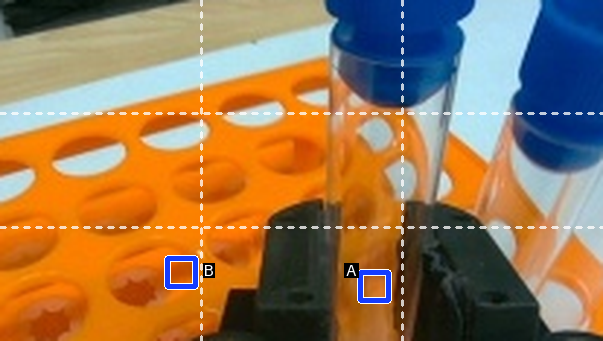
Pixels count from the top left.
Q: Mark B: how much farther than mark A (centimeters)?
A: 5.3 centimeters
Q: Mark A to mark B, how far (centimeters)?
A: 6.3 centimeters
